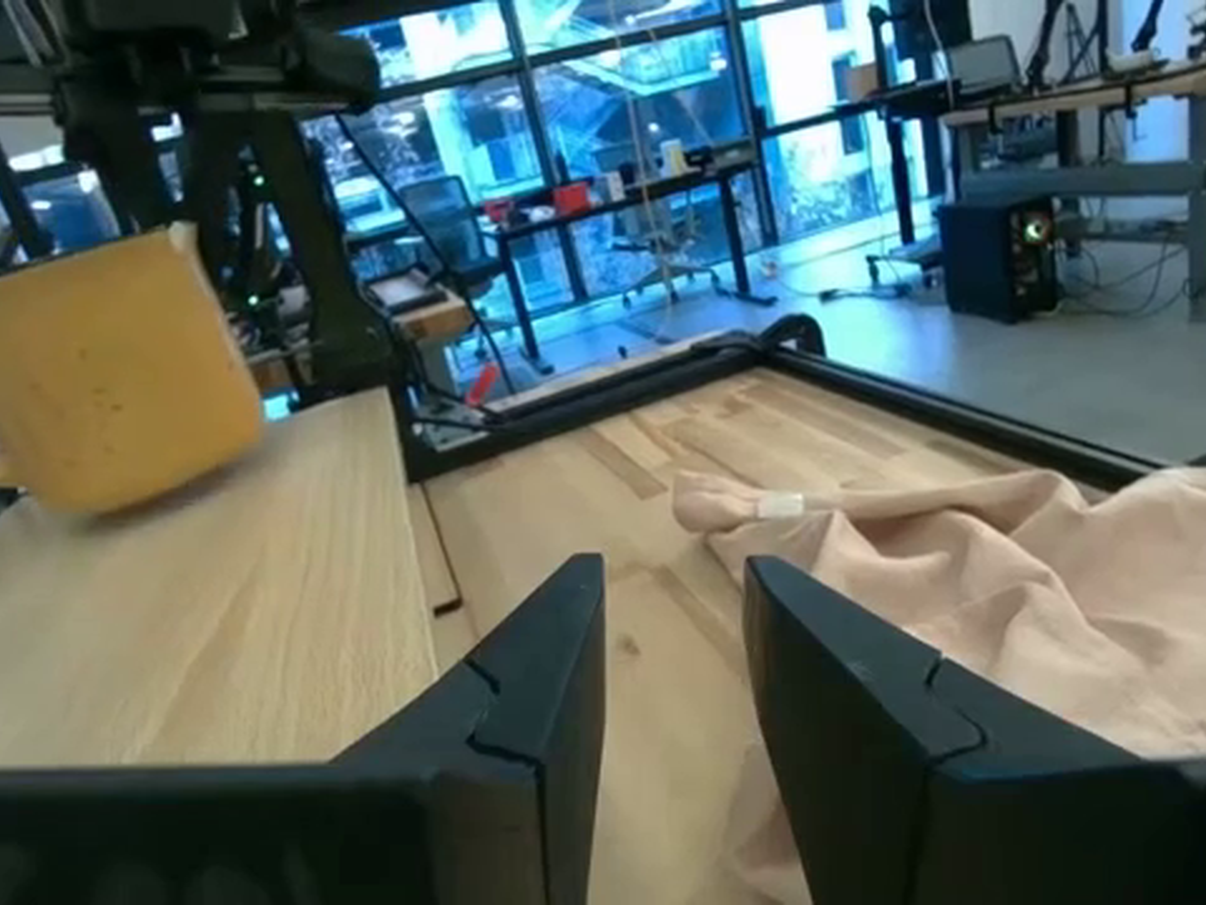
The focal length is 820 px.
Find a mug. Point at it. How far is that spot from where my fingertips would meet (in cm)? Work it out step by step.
Where the fingertips would meet: at (693, 587), depth ≈ 10.9 cm
Mug: at (89, 373), depth ≈ 30.6 cm
Ahead = object depth - fingertip depth = 30.6 - 10.9 = 19.7 cm
Right of the fingertips ≈ -20.9 cm
Down from the fingertips ≈ -4.7 cm
Distance = sqrt(ahead^2 + right^2 + down^2) = sqrt(19.7^2 + (-20.9)^2 + (-4.7)^2) = 29.1 cm
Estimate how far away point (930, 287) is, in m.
4.44
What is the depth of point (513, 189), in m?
4.70
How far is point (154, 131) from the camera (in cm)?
35.6
